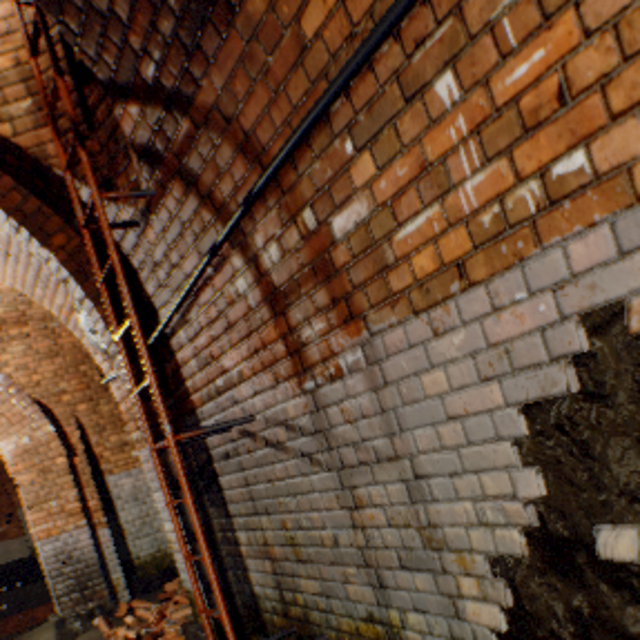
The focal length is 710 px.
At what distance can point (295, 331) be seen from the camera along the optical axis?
10.5ft

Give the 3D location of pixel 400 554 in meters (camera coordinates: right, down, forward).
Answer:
(0.33, 0.97, 2.80)

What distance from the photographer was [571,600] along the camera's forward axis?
1.95m

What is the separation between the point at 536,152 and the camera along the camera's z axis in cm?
182

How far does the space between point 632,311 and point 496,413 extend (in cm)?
63

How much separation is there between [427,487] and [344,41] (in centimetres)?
149

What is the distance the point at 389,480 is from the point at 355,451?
0.79 feet

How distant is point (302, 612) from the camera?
12.7ft

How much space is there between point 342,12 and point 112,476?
30.9 feet

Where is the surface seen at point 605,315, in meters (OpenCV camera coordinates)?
(0.70, 0.00, 1.71)

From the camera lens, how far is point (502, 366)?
2.07 metres

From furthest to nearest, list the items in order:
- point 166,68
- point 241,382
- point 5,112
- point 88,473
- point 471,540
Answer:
point 88,473 > point 5,112 > point 241,382 > point 166,68 > point 471,540

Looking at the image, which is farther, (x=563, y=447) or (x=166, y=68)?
(x=166, y=68)

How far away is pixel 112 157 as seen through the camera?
4.36m

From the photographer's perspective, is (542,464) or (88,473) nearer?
(542,464)

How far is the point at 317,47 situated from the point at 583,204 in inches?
44.7

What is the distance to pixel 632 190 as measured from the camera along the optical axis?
5.24 ft

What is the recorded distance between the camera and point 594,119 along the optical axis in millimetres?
1654

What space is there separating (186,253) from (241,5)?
1.56 metres

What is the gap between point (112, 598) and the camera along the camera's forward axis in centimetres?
996

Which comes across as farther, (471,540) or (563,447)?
(471,540)

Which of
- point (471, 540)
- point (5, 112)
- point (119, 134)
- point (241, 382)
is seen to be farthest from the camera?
point (5, 112)

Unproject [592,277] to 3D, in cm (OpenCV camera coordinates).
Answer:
(67, -10, 172)
